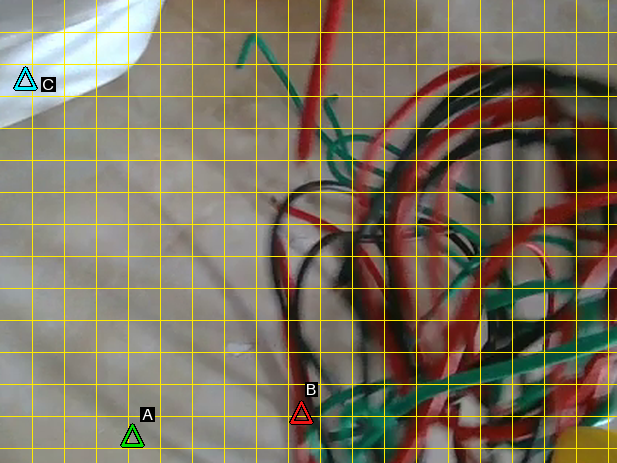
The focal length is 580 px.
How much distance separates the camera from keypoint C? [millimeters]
about 174 millimetres
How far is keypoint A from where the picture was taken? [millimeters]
about 179 millimetres
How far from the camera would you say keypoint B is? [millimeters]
about 205 millimetres
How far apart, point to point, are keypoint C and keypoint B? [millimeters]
about 145 millimetres
